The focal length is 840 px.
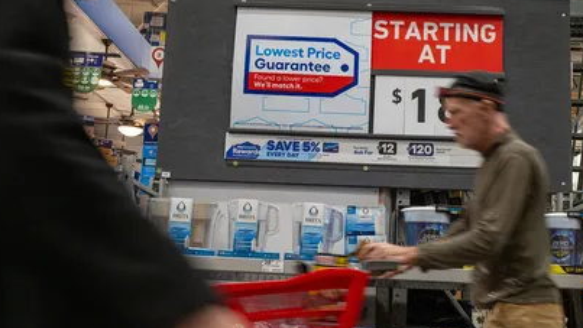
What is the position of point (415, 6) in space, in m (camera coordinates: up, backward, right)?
(1.03, -5.42, 0.81)

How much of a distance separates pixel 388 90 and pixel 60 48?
177 inches

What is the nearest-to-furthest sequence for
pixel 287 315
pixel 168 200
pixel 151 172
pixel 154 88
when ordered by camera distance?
pixel 287 315 < pixel 168 200 < pixel 151 172 < pixel 154 88

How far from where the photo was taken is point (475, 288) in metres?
3.24

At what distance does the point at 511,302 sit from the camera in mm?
3038

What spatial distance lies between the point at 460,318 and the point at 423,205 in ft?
2.46

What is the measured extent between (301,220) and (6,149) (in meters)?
4.27

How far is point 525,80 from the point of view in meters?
5.35

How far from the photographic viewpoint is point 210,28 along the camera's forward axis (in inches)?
219

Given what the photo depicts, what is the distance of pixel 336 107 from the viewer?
209 inches

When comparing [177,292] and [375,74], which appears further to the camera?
[375,74]

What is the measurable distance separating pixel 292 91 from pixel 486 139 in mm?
2282

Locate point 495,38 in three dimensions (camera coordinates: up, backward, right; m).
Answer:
(0.82, -5.38, 1.33)

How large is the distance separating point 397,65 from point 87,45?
9352 mm

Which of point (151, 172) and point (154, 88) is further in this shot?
point (154, 88)

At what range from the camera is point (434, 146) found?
5238 millimetres

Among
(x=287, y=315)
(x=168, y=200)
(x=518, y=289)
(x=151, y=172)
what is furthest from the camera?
(x=151, y=172)

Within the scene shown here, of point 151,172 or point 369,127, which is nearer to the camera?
point 369,127

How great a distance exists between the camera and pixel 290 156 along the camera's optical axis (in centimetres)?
534

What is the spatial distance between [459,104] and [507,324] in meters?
0.85

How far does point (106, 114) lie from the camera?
88.6 feet

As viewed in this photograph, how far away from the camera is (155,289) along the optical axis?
797 millimetres

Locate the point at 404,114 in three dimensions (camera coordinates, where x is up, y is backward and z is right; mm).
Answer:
(312, -5268, 716)
